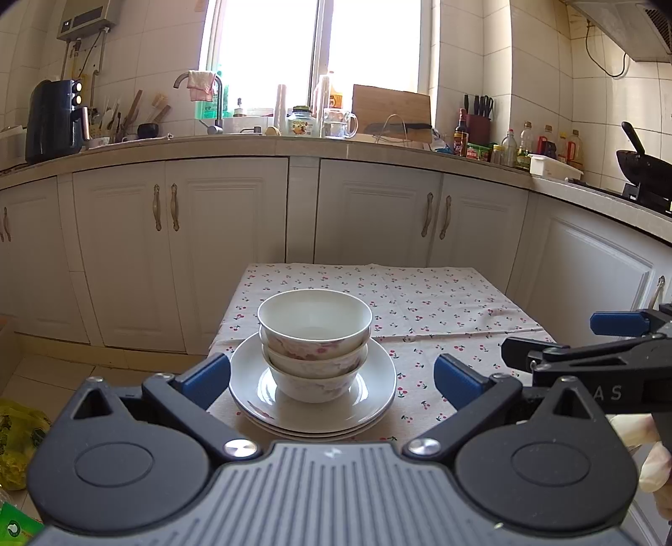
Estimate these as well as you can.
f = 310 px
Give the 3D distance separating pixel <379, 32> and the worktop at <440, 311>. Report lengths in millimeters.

1424

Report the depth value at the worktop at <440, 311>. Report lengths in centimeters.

55.6

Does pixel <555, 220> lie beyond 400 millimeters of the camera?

yes

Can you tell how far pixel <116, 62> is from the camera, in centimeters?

94.1

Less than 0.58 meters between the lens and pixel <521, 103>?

no

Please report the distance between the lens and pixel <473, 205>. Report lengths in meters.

0.949

